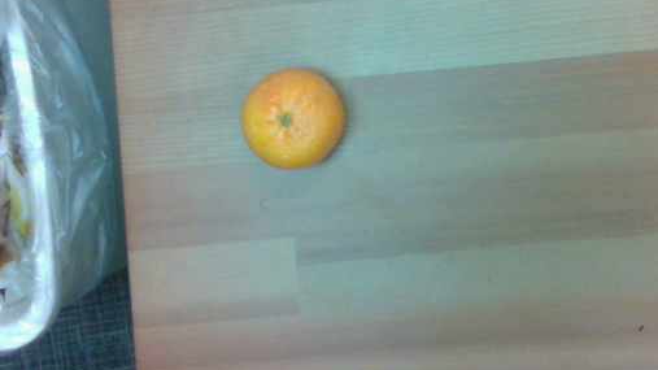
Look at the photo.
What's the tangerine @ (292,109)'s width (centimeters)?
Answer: 5.1 cm
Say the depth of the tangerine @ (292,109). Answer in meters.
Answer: 0.391 m
